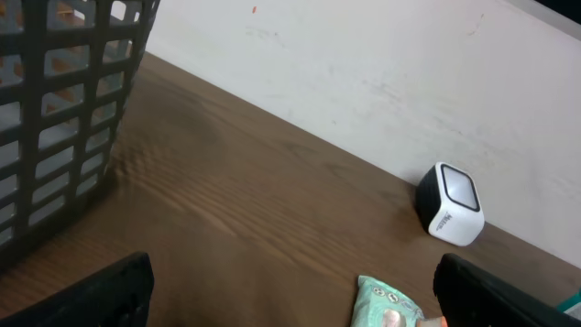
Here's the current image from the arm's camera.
**Question:** Depth of pixel (186, 185) from the viewer? A rough figure will do.
**Answer:** 35 cm

**Question:** What's the distance between pixel (186, 185) and pixel (449, 16)? A rough figure will do.
**Answer:** 49 cm

**Question:** Pixel (121, 92) closer than 30 cm to the lens? Answer yes or no.
**Answer:** yes

**Question:** From this vantage point, how far off is pixel (58, 59)? A rough figure will do.
**Answer:** 15 cm

**Question:** How much distance lies between pixel (102, 276) and pixel (35, 287), point to point? A rough figure will do.
**Answer:** 19 cm

**Question:** Which of these two is further from the camera: pixel (98, 191), pixel (449, 16)?
**Answer:** pixel (449, 16)

**Question:** Could you check if pixel (35, 287) is closer to the camera than 50 cm? Answer yes or no.
**Answer:** yes

**Question:** Find the real distance, not the image one, between pixel (58, 59) and pixel (121, 92). A rough figure will do.
**Answer:** 5 cm

